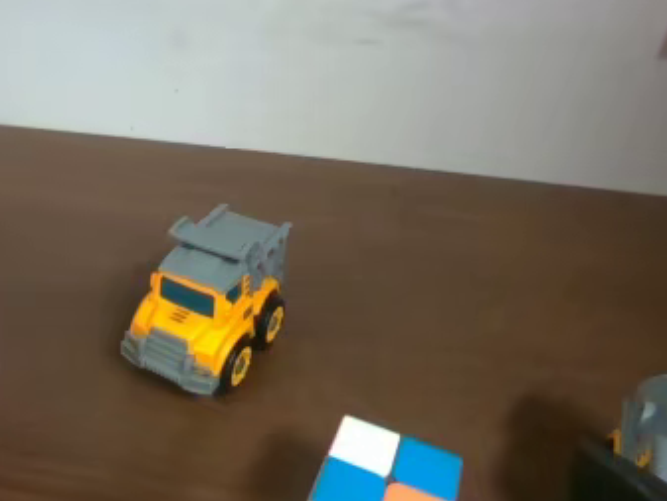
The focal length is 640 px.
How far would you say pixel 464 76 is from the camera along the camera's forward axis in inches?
23.59

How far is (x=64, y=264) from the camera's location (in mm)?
409

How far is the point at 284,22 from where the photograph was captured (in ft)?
1.870

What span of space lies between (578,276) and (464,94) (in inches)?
7.72

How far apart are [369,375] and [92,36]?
1.358 feet

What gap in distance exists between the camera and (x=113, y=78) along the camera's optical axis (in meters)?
0.592

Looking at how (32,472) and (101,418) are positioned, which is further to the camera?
(101,418)

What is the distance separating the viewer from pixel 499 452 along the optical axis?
0.345 m

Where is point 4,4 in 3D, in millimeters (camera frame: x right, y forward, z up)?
(-302, 549, 228)

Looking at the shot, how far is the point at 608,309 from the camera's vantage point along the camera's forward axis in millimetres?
482

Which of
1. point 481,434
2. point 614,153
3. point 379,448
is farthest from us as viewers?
point 614,153

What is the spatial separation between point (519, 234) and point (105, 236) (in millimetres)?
332

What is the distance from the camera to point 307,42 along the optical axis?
1.902 ft

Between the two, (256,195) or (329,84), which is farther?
(329,84)

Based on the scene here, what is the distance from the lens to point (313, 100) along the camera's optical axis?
1.996 ft

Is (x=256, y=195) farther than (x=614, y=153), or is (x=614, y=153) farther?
(x=614, y=153)

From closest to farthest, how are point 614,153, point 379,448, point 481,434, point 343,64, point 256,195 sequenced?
1. point 379,448
2. point 481,434
3. point 256,195
4. point 343,64
5. point 614,153

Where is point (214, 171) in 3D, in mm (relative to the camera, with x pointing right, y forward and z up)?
(-107, 565, 71)

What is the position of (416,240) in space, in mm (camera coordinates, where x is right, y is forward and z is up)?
(62, 518, 8)

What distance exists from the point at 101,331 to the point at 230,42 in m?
0.325

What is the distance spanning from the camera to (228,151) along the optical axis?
1.995 feet

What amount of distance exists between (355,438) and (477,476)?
9.2 centimetres

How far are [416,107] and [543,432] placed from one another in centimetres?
34.1
